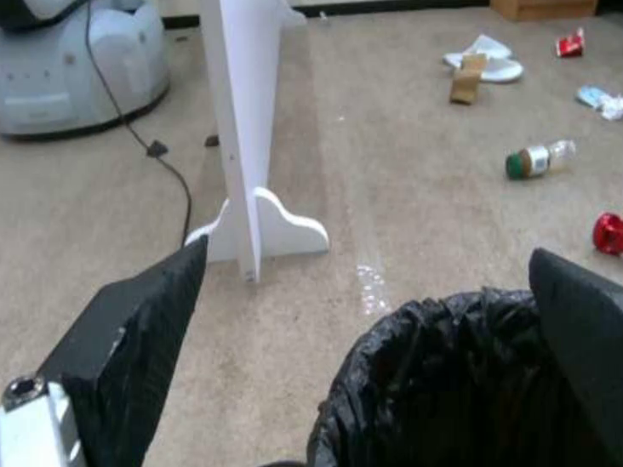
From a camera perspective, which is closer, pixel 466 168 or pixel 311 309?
pixel 311 309

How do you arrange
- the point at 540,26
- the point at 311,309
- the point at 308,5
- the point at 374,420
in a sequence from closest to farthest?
the point at 374,420 < the point at 311,309 < the point at 540,26 < the point at 308,5

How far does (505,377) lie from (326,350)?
384mm

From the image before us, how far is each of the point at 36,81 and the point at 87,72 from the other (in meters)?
0.133

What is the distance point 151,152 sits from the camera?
3.906ft

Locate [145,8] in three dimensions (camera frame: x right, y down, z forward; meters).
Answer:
(-0.550, -0.561, 1.446)

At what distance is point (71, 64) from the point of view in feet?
4.016

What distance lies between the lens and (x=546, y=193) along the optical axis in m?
0.901

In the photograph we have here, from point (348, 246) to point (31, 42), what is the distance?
100.3cm

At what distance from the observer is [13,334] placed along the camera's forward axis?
72.6 cm

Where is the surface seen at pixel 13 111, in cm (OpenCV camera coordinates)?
(-85.2, -25.9, 124.7)

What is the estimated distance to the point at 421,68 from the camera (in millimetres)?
1550

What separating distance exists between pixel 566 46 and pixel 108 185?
63.77 inches

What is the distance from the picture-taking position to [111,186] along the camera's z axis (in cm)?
108.0

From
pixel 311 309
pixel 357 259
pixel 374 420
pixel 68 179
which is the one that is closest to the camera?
pixel 374 420

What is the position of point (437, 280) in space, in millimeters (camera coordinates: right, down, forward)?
(228, 63, 731)

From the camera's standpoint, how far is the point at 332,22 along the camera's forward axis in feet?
7.005

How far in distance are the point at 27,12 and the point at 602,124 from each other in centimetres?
155.3

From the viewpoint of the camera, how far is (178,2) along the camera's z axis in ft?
7.199

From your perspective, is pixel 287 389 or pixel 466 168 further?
pixel 466 168

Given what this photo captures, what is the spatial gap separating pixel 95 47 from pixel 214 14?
89.1cm

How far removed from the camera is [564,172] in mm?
960

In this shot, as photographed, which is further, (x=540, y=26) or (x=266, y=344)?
(x=540, y=26)
